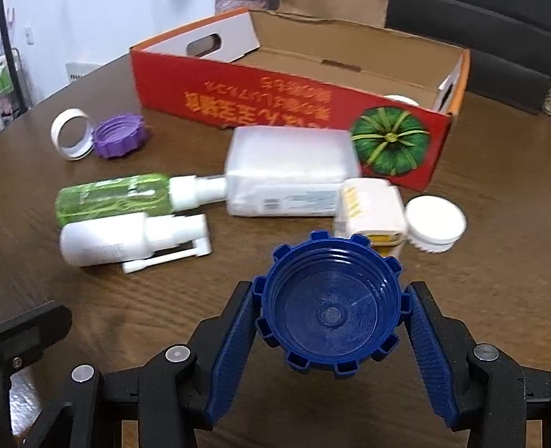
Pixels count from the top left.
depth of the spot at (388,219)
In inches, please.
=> I'd say 6.7 in.
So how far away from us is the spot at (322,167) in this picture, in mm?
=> It's about 204 mm away.
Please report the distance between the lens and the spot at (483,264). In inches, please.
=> I'd say 7.5 in.
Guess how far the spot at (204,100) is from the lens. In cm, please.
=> Looks like 29.3 cm.
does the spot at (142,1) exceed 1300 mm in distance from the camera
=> No
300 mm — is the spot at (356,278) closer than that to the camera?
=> Yes
